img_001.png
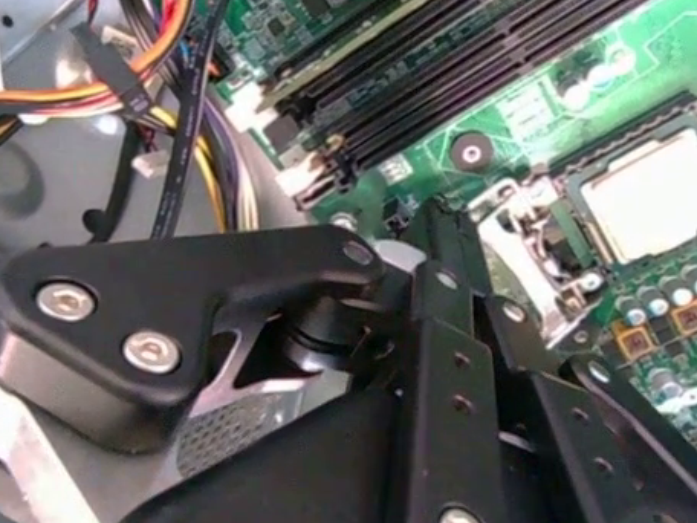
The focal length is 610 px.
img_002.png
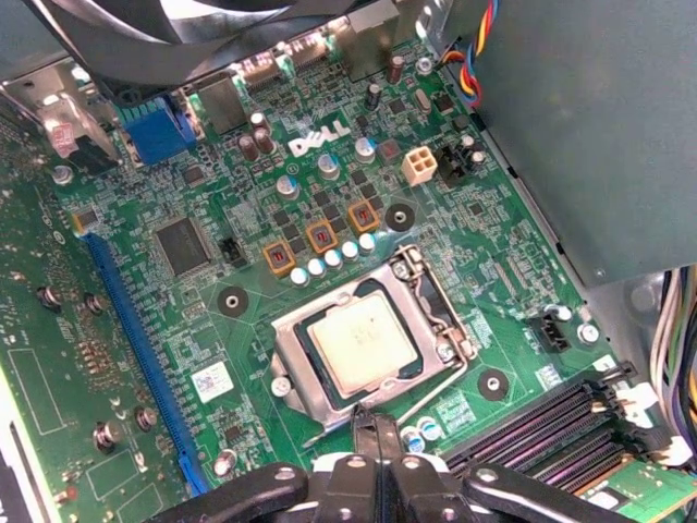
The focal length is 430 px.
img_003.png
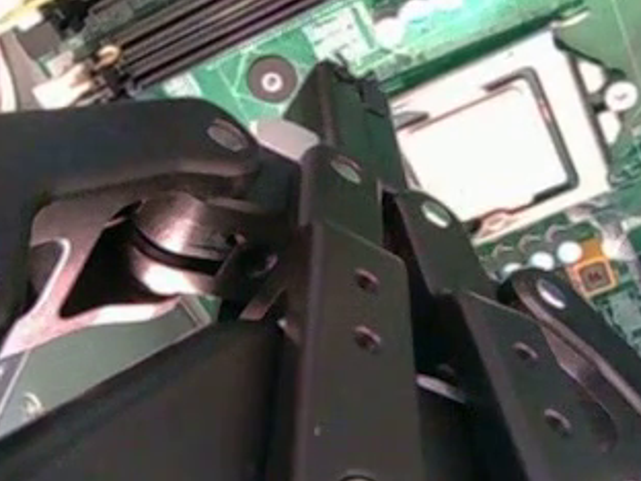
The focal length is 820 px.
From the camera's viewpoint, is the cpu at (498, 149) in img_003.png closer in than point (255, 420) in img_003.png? No.
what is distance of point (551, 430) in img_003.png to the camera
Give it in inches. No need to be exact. I'd say 3 inches.
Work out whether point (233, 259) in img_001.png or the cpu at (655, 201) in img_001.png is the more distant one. The cpu at (655, 201) in img_001.png is further away.
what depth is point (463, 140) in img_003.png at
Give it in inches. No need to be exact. About 8 inches.
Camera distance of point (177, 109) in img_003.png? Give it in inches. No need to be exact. Estimated at 4 inches.
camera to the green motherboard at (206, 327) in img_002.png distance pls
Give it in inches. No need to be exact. About 7 inches from the camera.
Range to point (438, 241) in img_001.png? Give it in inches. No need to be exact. Point (438, 241) in img_001.png sits about 6 inches away.
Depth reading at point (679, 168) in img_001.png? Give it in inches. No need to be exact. Close to 6 inches.
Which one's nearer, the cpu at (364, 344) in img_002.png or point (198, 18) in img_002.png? Point (198, 18) in img_002.png is in front.
